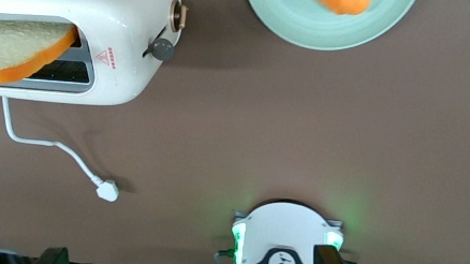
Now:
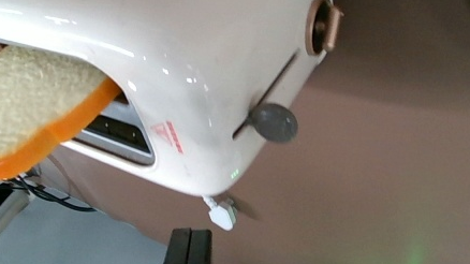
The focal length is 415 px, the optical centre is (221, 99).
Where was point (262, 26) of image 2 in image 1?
[151, 5]
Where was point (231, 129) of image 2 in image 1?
[141, 51]
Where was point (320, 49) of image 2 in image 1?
[177, 28]
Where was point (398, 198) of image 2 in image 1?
[230, 137]
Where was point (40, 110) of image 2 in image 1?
[32, 46]
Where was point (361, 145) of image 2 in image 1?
[204, 102]
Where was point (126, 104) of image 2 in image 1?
[79, 47]
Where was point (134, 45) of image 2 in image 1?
[94, 6]
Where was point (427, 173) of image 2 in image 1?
[243, 113]
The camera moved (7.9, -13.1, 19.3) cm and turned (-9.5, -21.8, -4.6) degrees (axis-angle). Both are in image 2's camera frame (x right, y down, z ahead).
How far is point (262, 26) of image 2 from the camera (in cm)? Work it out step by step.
Same point in image 1: (151, 5)
Lens distortion: small
With the camera's turn undone = (151, 5) rotated by (9.5, 21.8, 4.6) degrees = (323, -72)
Parallax in y = -72 - 26 = -98 px
Pixels from centre = -72 - 99 = -171 px
Depth = (focal length × move down - pixels from centre × move ahead) / parallax = (415 × (-13.1) - (-171) × 19.3) / (-98) = (-5436.5 - (-3300.3)) / (-98) = -2136.2 / (-98) = 21.8 cm
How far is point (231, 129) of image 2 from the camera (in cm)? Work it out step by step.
Same point in image 1: (141, 51)
Lens distortion: small
With the camera's turn undone = (141, 51) rotated by (9.5, 21.8, 4.6) degrees = (308, -22)
Parallax in y = -22 - 129 = -151 px
Pixels from centre = -22 - 99 = -121 px
Depth = (focal length × move down - pixels from centre × move ahead) / parallax = (415 × (-13.1) - (-121) × 19.3) / (-151) = (-5436.5 - (-2335.3)) / (-151) = -3101.2 / (-151) = 20.5 cm
